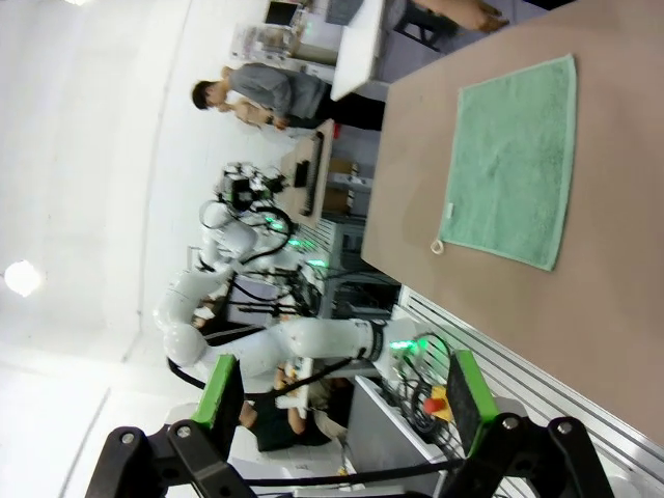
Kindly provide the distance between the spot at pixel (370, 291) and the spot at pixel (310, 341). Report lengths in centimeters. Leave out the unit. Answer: 163.4
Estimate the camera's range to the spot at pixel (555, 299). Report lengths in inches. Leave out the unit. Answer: 18.8
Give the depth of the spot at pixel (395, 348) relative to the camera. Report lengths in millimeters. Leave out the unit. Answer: 1047
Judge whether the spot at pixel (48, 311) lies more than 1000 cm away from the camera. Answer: No.
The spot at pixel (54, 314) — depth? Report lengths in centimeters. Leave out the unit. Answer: 428.6
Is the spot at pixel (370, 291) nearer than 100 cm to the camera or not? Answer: No.
